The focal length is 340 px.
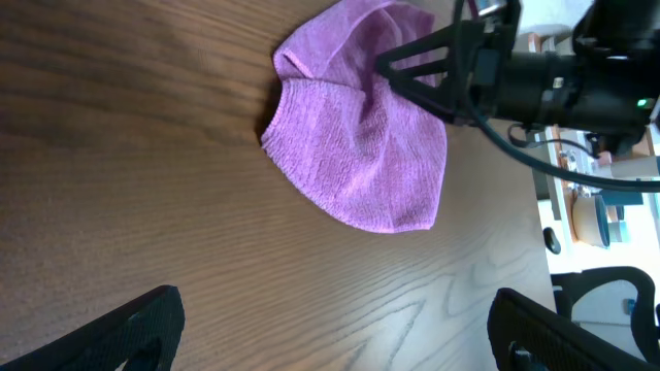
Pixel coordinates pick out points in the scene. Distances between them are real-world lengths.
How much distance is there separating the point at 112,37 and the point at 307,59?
0.471 feet

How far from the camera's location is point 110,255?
0.168 meters

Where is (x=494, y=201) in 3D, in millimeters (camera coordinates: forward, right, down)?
(608, 294, 27)

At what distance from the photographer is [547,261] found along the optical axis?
2.753ft

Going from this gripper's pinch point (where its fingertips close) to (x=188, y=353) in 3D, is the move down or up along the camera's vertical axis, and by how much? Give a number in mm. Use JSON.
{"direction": "down", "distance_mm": 62}

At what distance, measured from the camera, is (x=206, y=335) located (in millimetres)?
198

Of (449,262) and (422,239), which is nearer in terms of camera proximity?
(422,239)

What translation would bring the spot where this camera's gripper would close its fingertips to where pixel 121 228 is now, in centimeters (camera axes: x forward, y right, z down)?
(7.8, -10.9, -1.2)

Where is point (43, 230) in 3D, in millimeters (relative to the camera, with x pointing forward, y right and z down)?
(150, -131, 20)

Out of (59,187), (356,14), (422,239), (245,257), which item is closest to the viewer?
(59,187)

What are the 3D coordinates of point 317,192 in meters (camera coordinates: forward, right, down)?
(0.274, -0.013, 0.005)

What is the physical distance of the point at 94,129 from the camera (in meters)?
0.170

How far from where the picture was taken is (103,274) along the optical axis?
0.541 feet

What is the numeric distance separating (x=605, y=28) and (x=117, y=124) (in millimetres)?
313

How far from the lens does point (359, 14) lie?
13.45 inches

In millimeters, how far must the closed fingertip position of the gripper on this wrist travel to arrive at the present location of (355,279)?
214

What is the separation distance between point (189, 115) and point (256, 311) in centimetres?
13.5

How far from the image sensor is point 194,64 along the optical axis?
0.705ft

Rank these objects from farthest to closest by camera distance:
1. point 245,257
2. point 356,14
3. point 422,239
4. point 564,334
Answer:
point 422,239 > point 356,14 > point 245,257 > point 564,334

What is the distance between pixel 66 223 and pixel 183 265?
0.061 metres

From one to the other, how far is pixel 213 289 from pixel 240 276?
0.019 m

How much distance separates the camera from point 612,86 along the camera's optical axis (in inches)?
9.07

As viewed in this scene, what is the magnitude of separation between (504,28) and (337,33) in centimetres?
14.5

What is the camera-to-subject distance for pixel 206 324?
0.653ft

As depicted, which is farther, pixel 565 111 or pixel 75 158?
pixel 565 111

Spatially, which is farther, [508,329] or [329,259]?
[329,259]

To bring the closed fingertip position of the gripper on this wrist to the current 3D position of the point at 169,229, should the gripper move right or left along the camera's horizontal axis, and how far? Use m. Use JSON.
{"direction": "left", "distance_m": 0.092}
